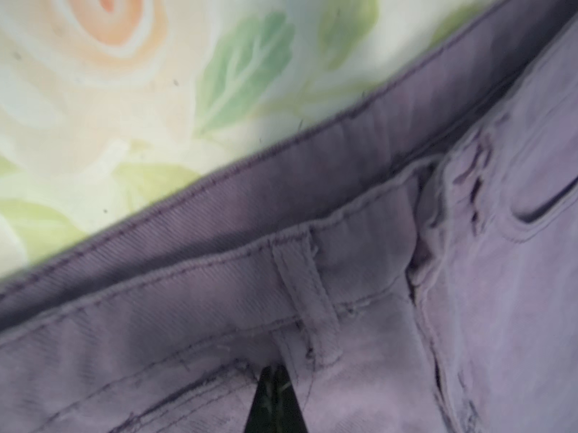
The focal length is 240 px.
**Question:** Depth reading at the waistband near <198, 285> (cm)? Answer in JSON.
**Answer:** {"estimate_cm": 7.6}

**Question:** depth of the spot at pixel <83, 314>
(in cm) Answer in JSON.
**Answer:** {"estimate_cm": 6.7}

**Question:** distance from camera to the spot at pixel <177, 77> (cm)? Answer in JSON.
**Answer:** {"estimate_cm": 8.0}

